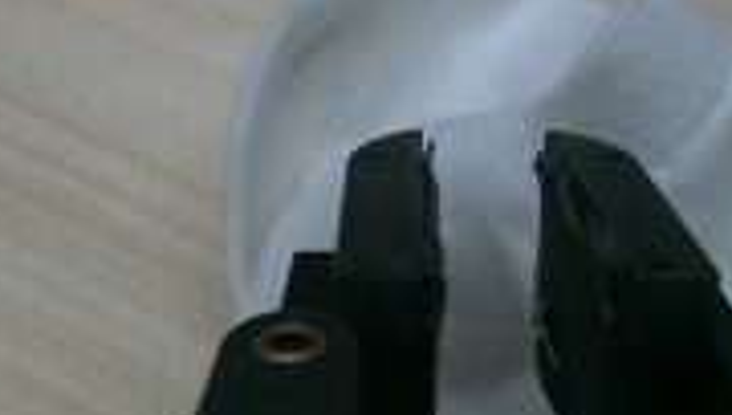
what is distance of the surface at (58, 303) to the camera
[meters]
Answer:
0.134 m
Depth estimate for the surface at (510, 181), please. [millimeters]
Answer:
98 mm
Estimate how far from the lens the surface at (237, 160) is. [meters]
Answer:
0.106 m
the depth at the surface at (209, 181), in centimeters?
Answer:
14.1 cm
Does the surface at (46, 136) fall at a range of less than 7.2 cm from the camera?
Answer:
No
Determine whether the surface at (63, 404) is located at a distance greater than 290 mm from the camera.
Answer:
No
